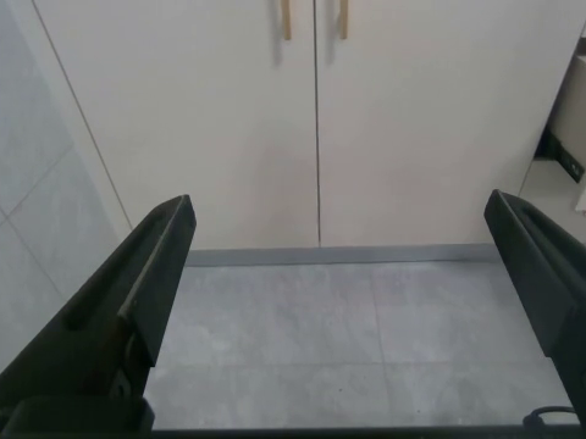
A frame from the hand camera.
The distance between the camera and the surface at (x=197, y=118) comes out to 0.694 metres.
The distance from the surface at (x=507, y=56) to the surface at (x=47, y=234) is 0.775 metres.
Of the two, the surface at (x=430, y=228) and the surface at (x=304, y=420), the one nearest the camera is the surface at (x=304, y=420).
